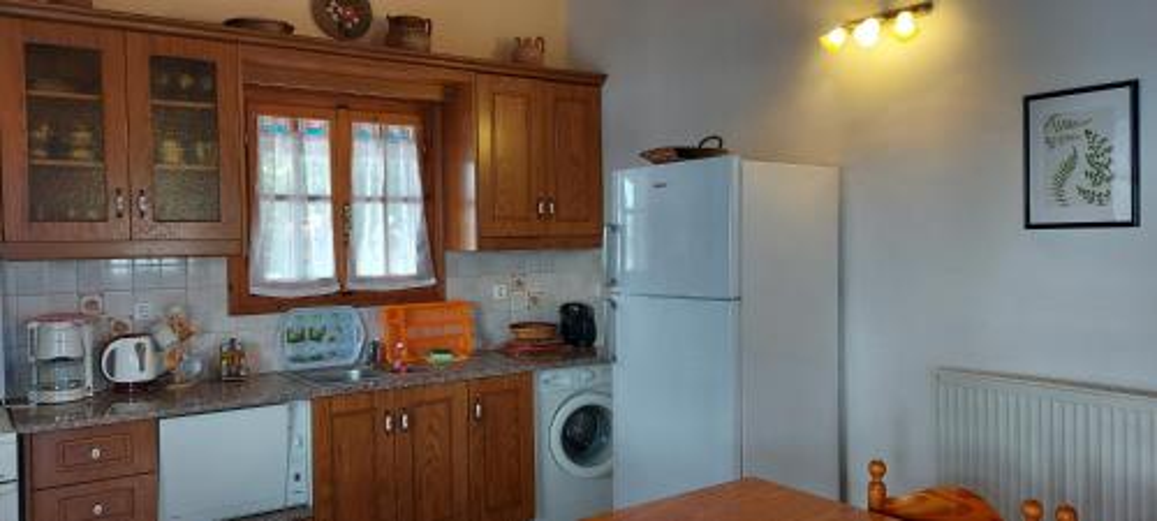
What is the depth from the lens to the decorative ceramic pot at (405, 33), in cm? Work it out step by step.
Edge pixels: (385, 34), (432, 34)
True span parallel to the image plane ~ 20.3 cm
Span in pixels = 432 - 385 = 47 px
Focal length ~ 820 px
Distance = focal length * true span / span in pixels = 820 * 20.3 / 47 = 354.2 cm
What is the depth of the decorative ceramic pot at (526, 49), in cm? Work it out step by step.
Edge pixels: (511, 51), (545, 50)
True span parallel to the image plane ~ 16.1 cm
Span in pixels = sqrt((545 - 511)**2 + (51 - 50)**2) = 34 px
Distance = focal length * true span / span in pixels = 820 * 16.1 / 34 = 388.3 cm
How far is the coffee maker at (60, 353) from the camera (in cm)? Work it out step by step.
Edge pixels: (59, 315), (59, 403)
True span parallel to the image plane ~ 29.7 cm
Span in pixels = 403 - 315 = 88 px
Distance = focal length * true span / span in pixels = 820 * 29.7 / 88 = 276.8 cm
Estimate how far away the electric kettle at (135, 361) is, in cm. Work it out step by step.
Edge pixels: (99, 361), (163, 361)
True span parallel to the image plane ~ 22.8 cm
Span in pixels = 163 - 99 = 64 px
Distance = focal length * true span / span in pixels = 820 * 22.8 / 64 = 292.1 cm
